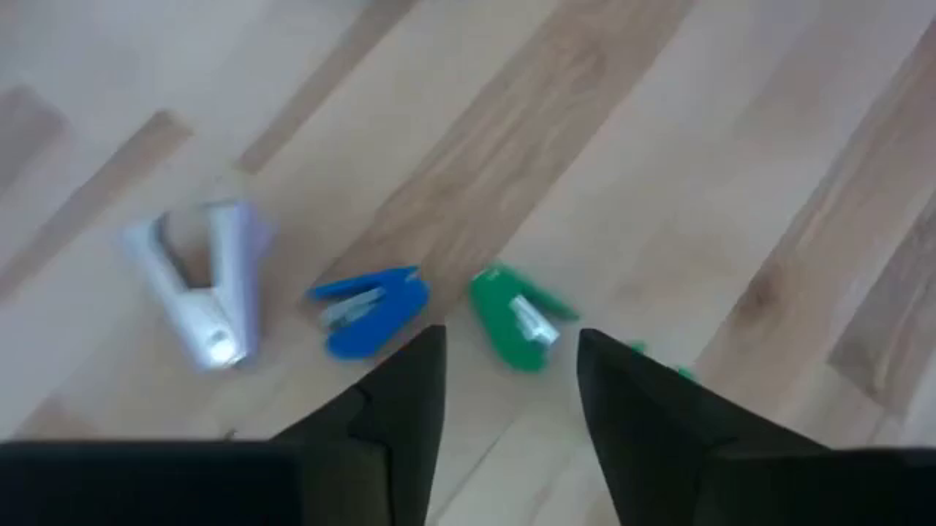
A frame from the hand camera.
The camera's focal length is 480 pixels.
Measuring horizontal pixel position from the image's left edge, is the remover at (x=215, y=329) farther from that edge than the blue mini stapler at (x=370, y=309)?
no
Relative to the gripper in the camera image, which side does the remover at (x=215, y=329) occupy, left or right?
left
